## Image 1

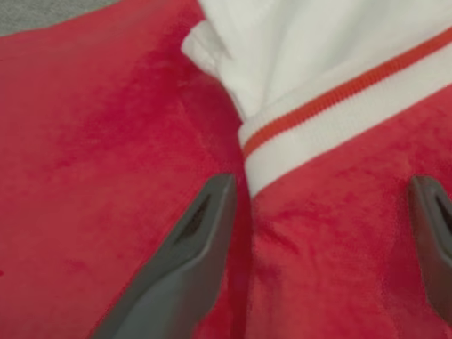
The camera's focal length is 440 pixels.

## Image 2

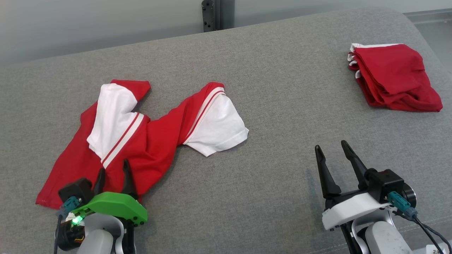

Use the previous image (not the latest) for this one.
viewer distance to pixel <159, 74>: 5.6 in
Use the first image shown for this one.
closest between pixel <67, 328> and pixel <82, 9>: pixel <67, 328>
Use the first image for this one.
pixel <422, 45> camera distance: 4.0 in
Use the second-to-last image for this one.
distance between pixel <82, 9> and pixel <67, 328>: 4.7 in
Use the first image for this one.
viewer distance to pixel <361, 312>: 3.7 in
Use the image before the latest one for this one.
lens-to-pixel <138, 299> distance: 2.9 in
